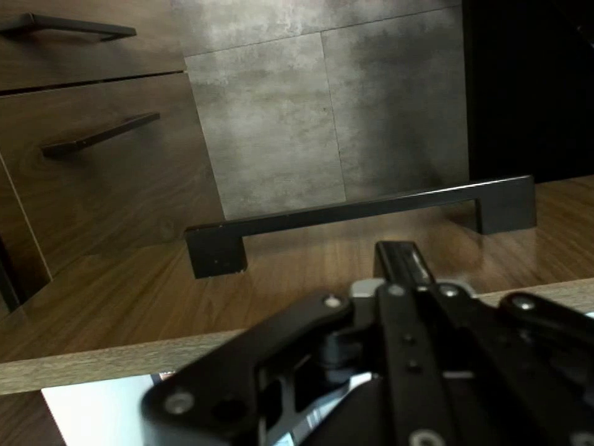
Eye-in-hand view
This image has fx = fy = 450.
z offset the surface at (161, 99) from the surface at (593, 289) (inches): 22.4
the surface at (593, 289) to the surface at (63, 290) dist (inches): 12.3
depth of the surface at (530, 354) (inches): 3.6
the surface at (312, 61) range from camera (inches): 37.6
